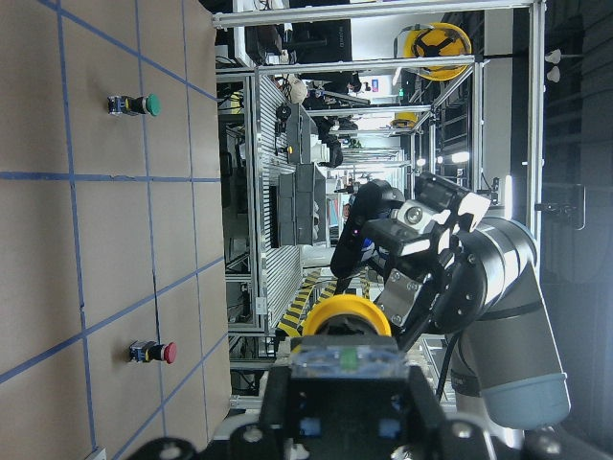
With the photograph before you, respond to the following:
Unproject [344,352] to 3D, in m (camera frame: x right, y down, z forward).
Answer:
(0.011, 0.039, 0.145)

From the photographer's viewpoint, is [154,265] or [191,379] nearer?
[154,265]

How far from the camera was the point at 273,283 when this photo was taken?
7.192 feet

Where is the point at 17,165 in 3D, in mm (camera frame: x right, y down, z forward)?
(-365, -83, 554)

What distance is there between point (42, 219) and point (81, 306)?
15.4 centimetres

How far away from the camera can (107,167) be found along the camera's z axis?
0.753 metres

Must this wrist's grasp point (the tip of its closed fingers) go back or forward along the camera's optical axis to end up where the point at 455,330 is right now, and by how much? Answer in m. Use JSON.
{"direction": "forward", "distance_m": 0.131}

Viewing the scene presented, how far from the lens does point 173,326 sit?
1010 mm

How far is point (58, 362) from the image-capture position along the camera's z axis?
626mm

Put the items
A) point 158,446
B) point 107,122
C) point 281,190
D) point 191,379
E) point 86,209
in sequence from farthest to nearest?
point 281,190 > point 191,379 > point 107,122 > point 86,209 > point 158,446

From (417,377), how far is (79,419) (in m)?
0.689

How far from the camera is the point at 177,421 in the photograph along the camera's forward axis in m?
1.024

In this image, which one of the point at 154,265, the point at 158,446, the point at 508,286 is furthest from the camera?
the point at 154,265

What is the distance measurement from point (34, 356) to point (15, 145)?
0.273 m

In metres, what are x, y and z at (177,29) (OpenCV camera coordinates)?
(-0.311, -0.479, 1.049)

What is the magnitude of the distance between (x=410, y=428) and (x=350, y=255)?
0.728 ft

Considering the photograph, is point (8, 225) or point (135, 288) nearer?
point (8, 225)

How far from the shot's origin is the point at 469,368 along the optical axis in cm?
44.6

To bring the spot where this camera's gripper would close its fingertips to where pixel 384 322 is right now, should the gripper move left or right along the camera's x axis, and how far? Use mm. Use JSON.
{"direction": "right", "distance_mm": 19}

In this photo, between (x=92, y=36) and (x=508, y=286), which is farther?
(x=92, y=36)

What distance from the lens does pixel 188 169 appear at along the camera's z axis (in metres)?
1.107

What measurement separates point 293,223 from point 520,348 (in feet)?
6.262

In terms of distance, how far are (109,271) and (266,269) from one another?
4.289ft

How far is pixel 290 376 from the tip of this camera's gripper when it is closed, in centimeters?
3.4

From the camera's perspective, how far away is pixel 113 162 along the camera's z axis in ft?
2.539

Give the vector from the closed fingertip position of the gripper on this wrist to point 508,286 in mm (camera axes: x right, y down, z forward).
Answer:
(142, -15, 185)

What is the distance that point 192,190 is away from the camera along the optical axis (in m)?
1.133
